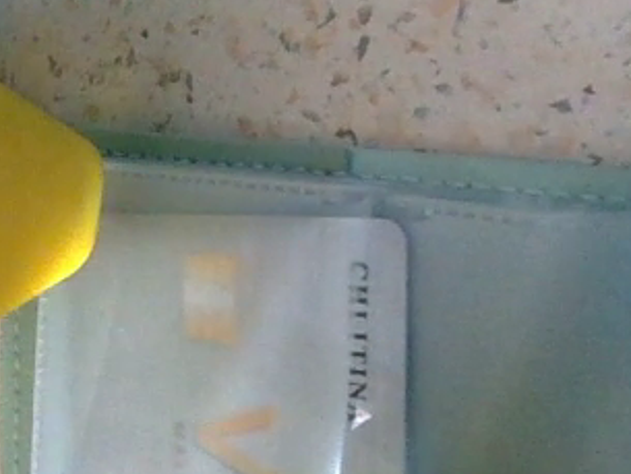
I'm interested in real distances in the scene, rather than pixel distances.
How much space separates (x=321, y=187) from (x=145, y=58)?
40 mm

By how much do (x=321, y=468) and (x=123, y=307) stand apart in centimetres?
3.7

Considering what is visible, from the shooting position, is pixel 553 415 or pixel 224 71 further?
pixel 224 71

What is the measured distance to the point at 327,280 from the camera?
0.318 ft

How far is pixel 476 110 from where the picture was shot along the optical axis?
3.79 inches

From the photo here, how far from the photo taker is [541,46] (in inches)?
3.63

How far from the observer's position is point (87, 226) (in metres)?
0.099

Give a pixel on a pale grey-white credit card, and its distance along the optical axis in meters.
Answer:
[259,307], 0.102 meters

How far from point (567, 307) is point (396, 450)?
2.6cm

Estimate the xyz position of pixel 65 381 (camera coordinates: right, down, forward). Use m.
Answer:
(-0.038, 0.022, 0.123)

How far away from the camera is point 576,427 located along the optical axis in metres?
0.087

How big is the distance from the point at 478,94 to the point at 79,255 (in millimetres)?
52

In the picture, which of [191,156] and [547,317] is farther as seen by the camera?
[191,156]

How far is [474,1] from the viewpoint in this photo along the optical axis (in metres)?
0.096

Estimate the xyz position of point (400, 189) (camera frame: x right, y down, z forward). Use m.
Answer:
(0.010, -0.006, 0.099)

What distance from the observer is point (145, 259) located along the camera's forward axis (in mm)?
112

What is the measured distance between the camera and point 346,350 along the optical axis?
9.7 centimetres

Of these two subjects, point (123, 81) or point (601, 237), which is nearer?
point (601, 237)
